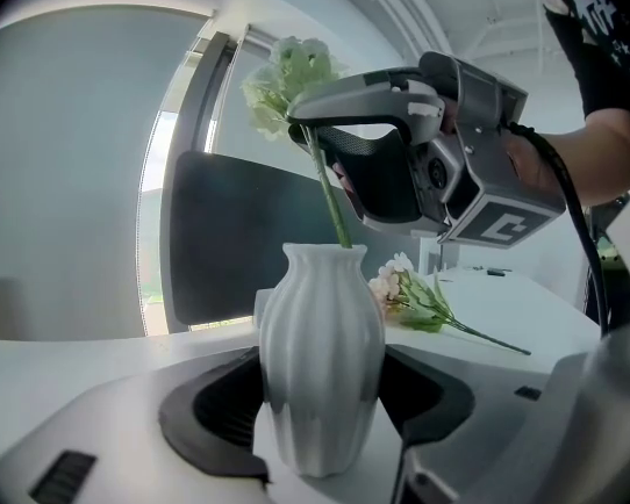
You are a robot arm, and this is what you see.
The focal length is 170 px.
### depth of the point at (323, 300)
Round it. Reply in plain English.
0.08 metres from the camera.

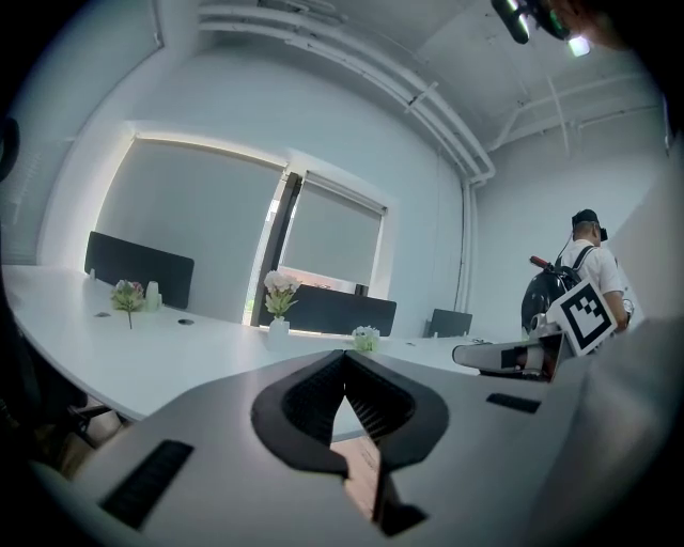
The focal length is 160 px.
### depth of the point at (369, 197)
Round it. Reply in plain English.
1.18 metres from the camera.

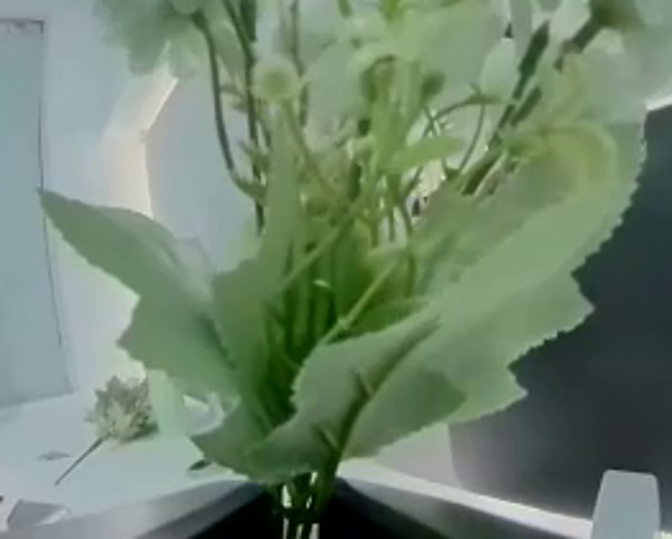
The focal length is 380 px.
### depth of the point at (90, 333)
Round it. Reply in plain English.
1.26 metres from the camera.

